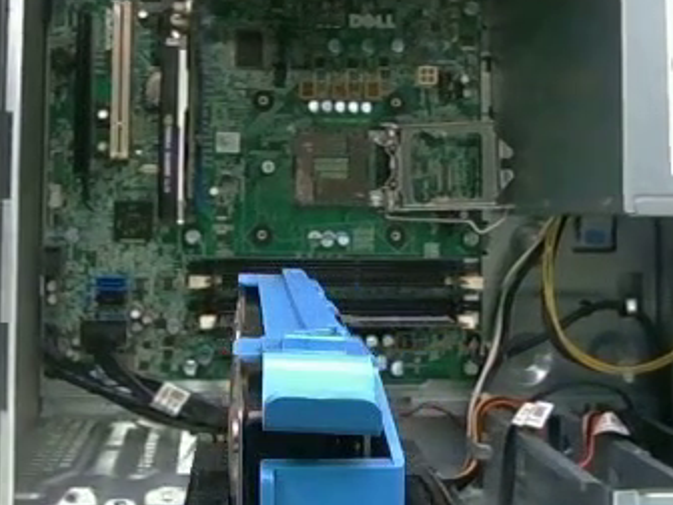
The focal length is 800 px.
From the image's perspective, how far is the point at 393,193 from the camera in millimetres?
447

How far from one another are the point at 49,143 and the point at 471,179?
0.237 m

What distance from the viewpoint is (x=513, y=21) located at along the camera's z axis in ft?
1.407

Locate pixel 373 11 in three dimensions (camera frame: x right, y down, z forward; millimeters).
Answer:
(21, -137, 446)

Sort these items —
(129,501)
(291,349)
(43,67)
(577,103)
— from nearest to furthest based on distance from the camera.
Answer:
1. (291,349)
2. (129,501)
3. (577,103)
4. (43,67)

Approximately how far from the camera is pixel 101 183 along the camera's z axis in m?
0.426

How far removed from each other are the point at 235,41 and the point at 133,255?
0.132 meters

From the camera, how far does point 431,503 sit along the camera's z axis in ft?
0.439

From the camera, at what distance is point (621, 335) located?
0.485 m

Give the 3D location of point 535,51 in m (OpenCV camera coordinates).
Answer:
(0.100, -0.102, 0.403)

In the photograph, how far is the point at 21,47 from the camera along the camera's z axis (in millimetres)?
274

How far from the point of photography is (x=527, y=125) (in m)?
0.413

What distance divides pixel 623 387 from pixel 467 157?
6.17 inches

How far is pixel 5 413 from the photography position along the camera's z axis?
279 millimetres

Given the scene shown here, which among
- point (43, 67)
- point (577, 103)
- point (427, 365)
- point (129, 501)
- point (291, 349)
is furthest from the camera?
point (427, 365)

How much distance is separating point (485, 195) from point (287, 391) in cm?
33.3

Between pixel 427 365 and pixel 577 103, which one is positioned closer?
pixel 577 103

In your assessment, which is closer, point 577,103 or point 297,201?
point 577,103

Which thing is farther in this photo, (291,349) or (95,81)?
(95,81)

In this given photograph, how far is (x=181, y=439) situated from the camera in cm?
37.9

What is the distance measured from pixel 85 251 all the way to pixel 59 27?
0.126 metres

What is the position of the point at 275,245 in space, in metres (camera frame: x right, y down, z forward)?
(-0.035, -0.004, 0.443)
